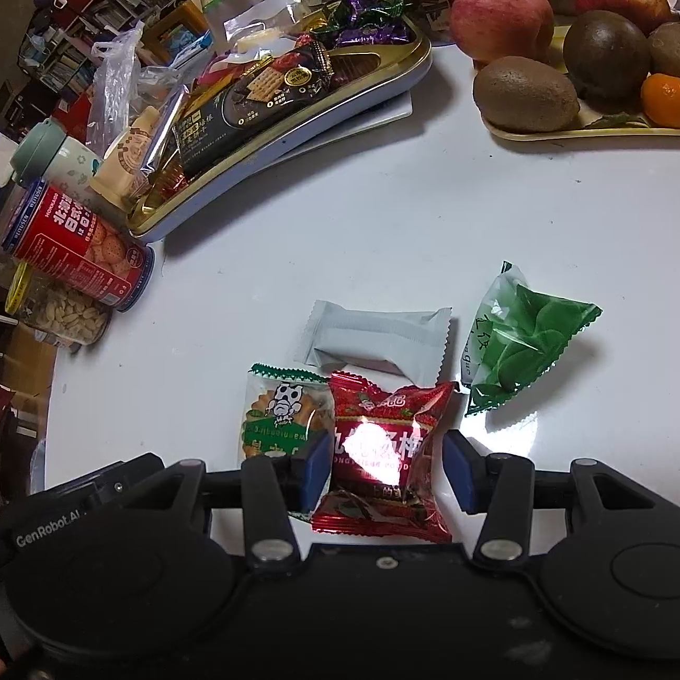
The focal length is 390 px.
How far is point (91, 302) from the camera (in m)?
0.323
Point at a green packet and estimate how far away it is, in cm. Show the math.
Location: (523, 344)
Edge pixels: (474, 415), (548, 295)
Size in the image = √((548 − 474)² + (415 − 295)²) = 141 px
Physical size ≈ 5.8 cm
Depth = focal length × physical size / size in the image = 390 × 5.8 / 141 = 16.0 cm
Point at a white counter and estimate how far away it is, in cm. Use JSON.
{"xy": [615, 250], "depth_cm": 17.3}
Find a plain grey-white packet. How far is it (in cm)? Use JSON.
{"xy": [377, 340], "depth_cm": 18.4}
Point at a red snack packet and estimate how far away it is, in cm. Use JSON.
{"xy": [388, 460], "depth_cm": 15.0}
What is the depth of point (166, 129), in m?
0.267
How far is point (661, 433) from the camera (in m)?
0.140
